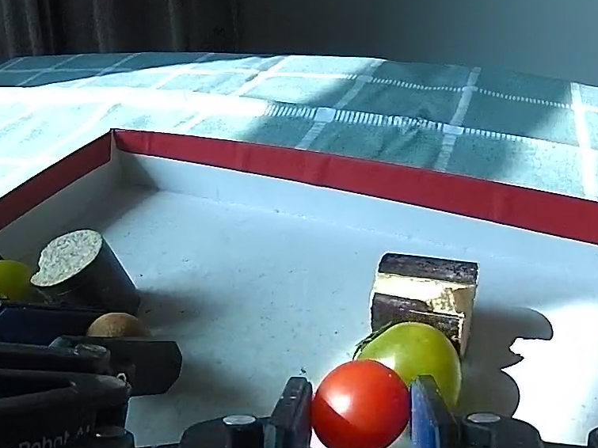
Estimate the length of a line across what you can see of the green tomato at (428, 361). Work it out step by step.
Actual span ~ 3.0 cm
Opposite edges: (376, 334), (461, 378)
Apparent span = sqrt((461 - 376)**2 + (378 - 334)**2) = 96 px
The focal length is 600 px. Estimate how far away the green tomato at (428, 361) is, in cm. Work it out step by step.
Distance = focal length * actual span / apparent span = 600 * 3.0 / 96 = 18.8 cm
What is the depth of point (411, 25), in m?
1.066
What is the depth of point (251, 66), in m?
0.523
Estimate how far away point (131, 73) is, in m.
0.529
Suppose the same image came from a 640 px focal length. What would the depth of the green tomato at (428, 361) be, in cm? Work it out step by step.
Distance = focal length * actual span / apparent span = 640 * 3.0 / 96 = 20.0 cm
